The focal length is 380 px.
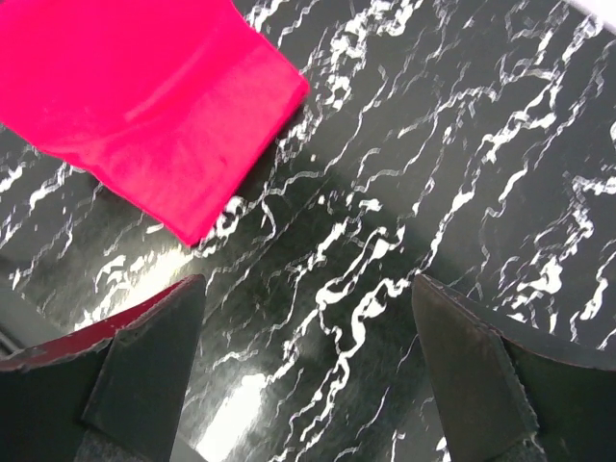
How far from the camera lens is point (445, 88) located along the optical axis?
17.77 inches

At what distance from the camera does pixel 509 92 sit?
0.459 m

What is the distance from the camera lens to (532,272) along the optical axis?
15.82 inches

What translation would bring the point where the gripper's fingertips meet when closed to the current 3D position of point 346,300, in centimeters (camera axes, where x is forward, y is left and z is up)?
(22.7, -3.6, -4.6)

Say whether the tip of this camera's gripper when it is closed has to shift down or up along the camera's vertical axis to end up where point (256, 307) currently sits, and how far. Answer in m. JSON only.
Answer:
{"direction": "down", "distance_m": 0.051}

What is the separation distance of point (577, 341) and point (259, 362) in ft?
1.077

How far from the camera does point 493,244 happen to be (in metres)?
0.406

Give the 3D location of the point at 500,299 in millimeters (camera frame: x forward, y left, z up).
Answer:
(391, -197, -68)

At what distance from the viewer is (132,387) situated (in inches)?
3.53

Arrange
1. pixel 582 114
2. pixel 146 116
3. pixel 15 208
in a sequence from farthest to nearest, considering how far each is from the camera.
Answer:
pixel 582 114
pixel 15 208
pixel 146 116

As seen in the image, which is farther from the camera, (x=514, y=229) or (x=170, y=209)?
(x=514, y=229)

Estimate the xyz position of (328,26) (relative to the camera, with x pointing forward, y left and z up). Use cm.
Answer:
(45.8, -2.1, 25.5)

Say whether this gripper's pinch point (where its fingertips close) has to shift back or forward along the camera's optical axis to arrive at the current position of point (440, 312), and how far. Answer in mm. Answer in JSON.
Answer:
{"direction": "back", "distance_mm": 30}

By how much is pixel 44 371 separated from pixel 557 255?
46.9 cm

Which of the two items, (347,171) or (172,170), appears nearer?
(172,170)

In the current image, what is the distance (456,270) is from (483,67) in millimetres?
263

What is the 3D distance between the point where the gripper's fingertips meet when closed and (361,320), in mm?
238

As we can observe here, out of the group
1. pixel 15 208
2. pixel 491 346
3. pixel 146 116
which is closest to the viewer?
pixel 491 346

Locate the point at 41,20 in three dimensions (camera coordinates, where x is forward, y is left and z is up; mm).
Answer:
(259, 187, 149)

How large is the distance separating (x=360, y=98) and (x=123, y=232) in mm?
296

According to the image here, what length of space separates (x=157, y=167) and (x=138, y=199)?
0.112ft

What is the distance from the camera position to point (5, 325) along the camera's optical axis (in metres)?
0.342

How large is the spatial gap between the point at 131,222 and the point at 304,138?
0.201 meters

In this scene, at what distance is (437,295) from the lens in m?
0.122

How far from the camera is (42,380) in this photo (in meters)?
0.060

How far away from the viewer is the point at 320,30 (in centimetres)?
45.6

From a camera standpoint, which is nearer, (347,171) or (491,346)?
(491,346)
